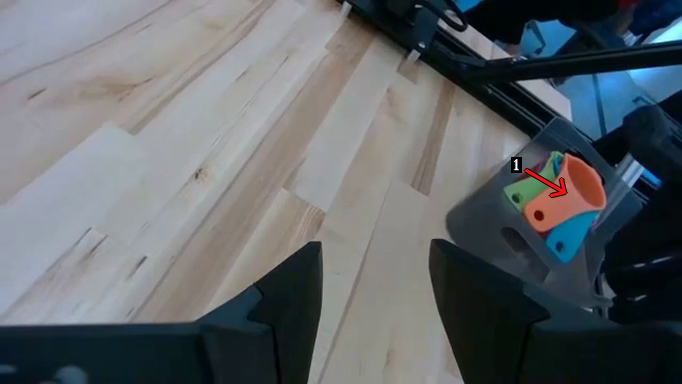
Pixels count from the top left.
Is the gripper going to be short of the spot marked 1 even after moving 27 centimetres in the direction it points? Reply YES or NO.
NO
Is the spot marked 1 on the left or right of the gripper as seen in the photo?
right
